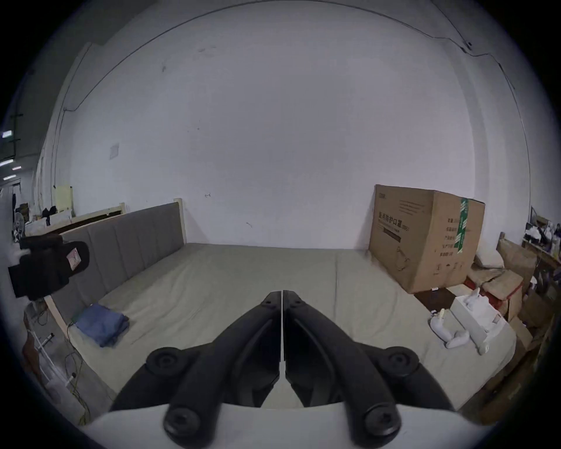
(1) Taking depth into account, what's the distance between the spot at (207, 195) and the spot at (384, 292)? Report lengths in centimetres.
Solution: Estimated: 129.9 cm.
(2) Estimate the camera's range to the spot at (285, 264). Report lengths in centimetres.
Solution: Depth: 95.1 cm.
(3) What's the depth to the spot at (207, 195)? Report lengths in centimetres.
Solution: About 118.9 cm.
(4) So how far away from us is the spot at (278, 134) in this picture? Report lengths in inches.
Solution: It's about 41.2 in away.
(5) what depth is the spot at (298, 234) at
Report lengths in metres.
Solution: It's roughly 1.200 m from the lens.
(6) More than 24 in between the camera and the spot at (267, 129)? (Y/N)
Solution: Y
